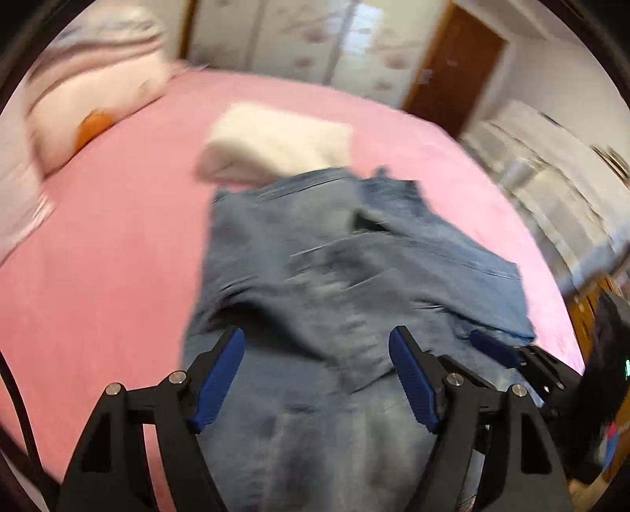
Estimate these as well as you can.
Input: Checking: how far is the denim jacket at pixel 335,275 from my camera right now?
(A) 101.7 centimetres (B) 29.3 centimetres (C) 67.1 centimetres (D) 44.3 centimetres
Output: (B) 29.3 centimetres
Input: What's the camera depth reading for point 128,137?
(A) 40.5 centimetres (B) 94.0 centimetres (C) 61.7 centimetres (D) 143.3 centimetres
Output: (A) 40.5 centimetres
Input: What depth does the camera see point 377,70 at?
(A) 43.6 centimetres (B) 81.6 centimetres (C) 152.8 centimetres (D) 286.2 centimetres
Output: (C) 152.8 centimetres
Input: what depth is point 470,117 at
(A) 335.9 centimetres (B) 222.2 centimetres
Output: (B) 222.2 centimetres
Input: Hey, which is nearer the camera, point 359,247 or point 382,119?
(A) point 359,247 (B) point 382,119
Output: (A) point 359,247
